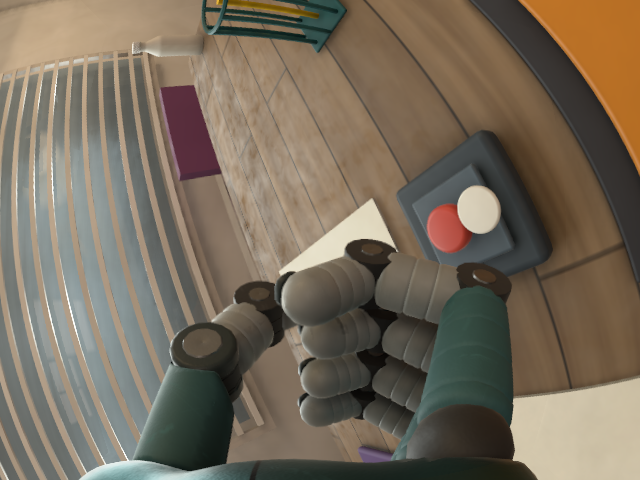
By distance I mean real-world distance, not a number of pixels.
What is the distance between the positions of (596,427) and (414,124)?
334 millimetres

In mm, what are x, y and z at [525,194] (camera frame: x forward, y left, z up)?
(192, -149, 33)

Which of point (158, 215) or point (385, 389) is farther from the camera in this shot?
point (158, 215)

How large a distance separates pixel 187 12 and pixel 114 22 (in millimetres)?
591

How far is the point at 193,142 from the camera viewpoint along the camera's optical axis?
94.5 cm

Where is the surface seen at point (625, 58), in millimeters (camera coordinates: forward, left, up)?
(100, -184, 109)

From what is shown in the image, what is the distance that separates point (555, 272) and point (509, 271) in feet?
0.14

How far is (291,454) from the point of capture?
1.13m

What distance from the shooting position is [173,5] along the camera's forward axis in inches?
70.69

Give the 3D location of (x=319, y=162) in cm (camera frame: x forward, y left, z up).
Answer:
(40.1, 0.1, 10.1)

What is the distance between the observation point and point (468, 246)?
0.736 ft

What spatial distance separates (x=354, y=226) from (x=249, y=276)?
1.07 meters

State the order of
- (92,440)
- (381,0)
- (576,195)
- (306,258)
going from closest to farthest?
1. (576,195)
2. (381,0)
3. (306,258)
4. (92,440)

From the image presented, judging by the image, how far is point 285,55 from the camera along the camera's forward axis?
40.0cm

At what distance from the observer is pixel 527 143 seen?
0.19 m

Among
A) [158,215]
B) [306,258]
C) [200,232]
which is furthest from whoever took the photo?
[200,232]

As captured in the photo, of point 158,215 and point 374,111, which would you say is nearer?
point 374,111

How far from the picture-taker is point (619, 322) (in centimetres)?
15.4

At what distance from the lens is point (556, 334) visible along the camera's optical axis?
0.20 metres

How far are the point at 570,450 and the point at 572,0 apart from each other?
37.3 centimetres

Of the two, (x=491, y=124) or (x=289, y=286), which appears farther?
(x=491, y=124)

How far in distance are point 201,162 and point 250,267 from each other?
490mm

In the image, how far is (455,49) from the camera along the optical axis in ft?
0.70
